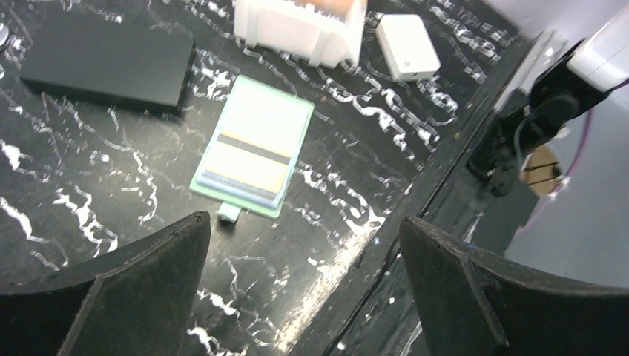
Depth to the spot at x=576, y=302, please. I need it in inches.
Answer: Maybe 2.0 in.
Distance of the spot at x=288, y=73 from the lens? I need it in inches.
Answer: Around 17.2 in.
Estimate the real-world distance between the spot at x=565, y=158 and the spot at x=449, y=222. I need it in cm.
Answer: Best guess: 25.8 cm.
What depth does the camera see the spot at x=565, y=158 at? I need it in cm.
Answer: Looks like 50.7 cm.
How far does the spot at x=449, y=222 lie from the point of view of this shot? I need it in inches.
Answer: It's 16.6 in away.
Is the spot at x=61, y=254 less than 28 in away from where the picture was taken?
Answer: Yes.
